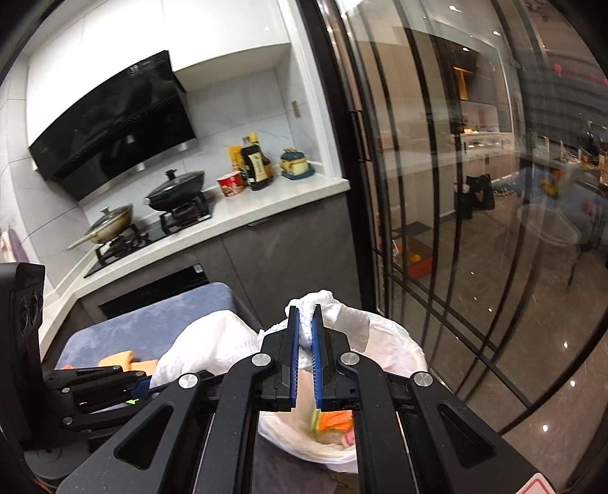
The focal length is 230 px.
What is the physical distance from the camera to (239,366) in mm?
75

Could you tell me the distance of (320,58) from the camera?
0.68m

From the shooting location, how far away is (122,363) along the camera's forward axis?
32.4cm

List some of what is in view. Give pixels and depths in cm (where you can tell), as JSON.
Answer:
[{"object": "paper towel", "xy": [304, 330]}, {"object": "kitchen counter", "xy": [265, 212], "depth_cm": 83.3}, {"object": "bin bag", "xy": [399, 353], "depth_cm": 34.1}]

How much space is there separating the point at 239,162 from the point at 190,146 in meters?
0.29

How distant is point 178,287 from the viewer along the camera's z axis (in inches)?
33.29

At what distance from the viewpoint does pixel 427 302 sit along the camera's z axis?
0.72 meters

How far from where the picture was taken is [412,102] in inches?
17.66

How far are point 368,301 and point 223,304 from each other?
0.91 meters

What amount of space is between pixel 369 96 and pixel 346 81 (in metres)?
0.23

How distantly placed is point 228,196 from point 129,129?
679 millimetres

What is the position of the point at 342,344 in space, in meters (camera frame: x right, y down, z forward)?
(0.015, 0.037, 0.092)

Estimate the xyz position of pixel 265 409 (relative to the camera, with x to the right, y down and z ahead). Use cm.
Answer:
(-1.4, 5.2, 6.7)

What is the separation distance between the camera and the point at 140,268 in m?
0.76

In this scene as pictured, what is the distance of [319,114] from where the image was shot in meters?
0.81

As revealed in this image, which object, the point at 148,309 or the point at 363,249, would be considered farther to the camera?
the point at 363,249

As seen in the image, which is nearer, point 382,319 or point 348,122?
point 382,319

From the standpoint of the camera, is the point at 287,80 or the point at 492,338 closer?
the point at 492,338
